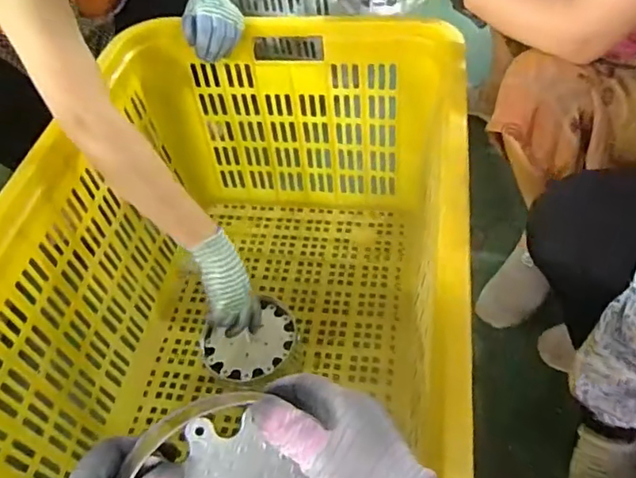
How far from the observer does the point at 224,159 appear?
1.177m

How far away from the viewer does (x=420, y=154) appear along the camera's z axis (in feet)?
3.561

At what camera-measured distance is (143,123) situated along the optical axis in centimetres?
99.1

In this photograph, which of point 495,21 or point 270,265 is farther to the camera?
point 270,265

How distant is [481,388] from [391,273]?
0.266m

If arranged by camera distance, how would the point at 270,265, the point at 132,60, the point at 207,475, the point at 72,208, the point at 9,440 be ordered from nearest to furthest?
1. the point at 207,475
2. the point at 9,440
3. the point at 72,208
4. the point at 132,60
5. the point at 270,265

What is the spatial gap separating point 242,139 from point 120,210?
29.8 cm

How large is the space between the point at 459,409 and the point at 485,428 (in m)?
0.511

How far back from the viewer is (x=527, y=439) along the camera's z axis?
34.24 inches

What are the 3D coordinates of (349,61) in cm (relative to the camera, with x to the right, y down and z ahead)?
(5.6, -31.0, 95.6)

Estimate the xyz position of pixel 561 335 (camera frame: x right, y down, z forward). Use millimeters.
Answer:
(392, 156, 877)

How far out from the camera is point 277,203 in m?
1.228

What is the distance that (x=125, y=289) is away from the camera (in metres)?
0.966

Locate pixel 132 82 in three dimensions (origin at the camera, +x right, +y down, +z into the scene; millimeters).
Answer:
(-316, -267, 942)

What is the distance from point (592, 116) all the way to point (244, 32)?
0.565m

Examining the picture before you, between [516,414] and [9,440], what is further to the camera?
[516,414]

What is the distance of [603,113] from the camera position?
71.1 centimetres

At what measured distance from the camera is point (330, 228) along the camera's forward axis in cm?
116.2

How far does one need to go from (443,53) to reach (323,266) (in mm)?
458

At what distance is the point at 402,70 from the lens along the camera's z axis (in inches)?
37.34

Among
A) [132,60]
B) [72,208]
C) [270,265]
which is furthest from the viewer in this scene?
[270,265]

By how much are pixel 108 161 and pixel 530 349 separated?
2.509 ft

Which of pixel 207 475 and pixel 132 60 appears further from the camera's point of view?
pixel 132 60
